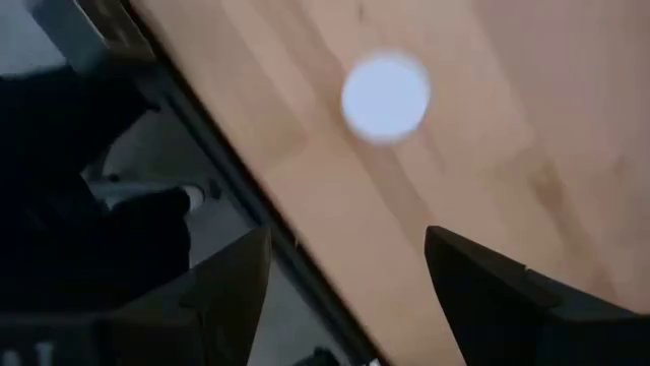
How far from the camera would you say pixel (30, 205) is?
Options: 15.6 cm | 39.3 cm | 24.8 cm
24.8 cm
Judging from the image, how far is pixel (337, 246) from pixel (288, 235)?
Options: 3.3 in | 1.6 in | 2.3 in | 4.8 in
1.6 in
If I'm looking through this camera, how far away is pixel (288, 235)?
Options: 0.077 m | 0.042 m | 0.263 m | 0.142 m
0.263 m
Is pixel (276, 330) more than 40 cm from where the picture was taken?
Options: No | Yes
No
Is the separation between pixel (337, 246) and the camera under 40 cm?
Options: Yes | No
Yes
